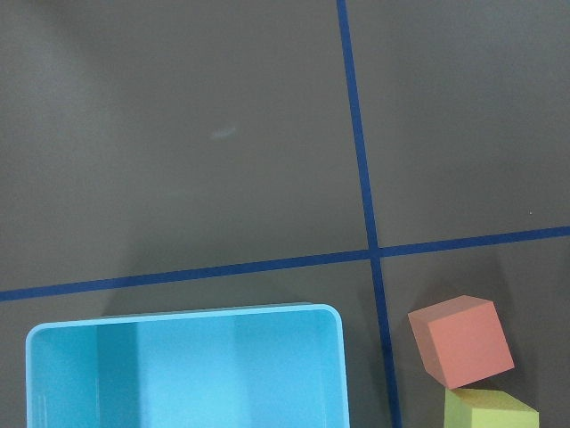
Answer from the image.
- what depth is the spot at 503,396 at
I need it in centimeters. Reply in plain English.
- Along the camera's viewing axis, the spot at 503,396 is 39.5 cm out.
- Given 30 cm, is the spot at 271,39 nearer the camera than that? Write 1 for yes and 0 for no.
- 0
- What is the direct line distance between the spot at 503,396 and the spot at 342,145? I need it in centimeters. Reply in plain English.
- Measured in 3D, the distance from the spot at 503,396 to the spot at 342,145 is 29.1 cm.
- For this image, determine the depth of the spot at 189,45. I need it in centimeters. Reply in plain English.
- From the look of it, the spot at 189,45 is 44.1 cm from the camera.
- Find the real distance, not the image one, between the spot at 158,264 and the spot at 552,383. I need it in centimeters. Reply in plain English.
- The straight-line distance between the spot at 158,264 and the spot at 552,383 is 42.0 cm.
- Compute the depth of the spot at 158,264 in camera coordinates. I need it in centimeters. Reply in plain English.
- Measured from the camera, the spot at 158,264 is 42.1 cm away.
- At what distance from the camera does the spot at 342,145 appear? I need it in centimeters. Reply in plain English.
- Along the camera's viewing axis, the spot at 342,145 is 43.5 cm out.
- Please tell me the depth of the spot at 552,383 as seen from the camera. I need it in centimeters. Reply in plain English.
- The depth of the spot at 552,383 is 41.8 cm.
